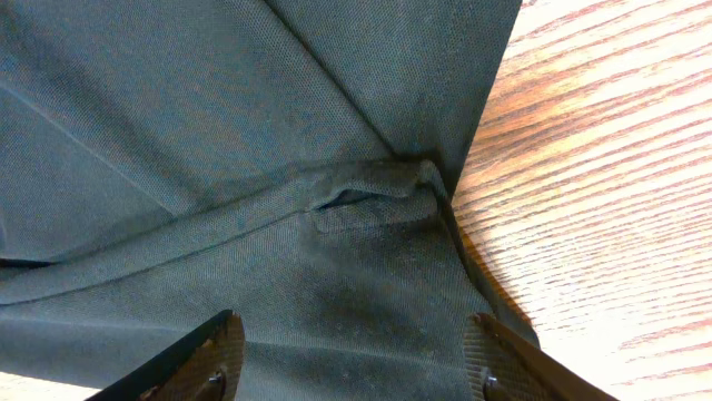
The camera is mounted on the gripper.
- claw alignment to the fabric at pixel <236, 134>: 0.049 m to the left, then 0.033 m up
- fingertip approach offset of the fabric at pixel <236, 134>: 0.075 m
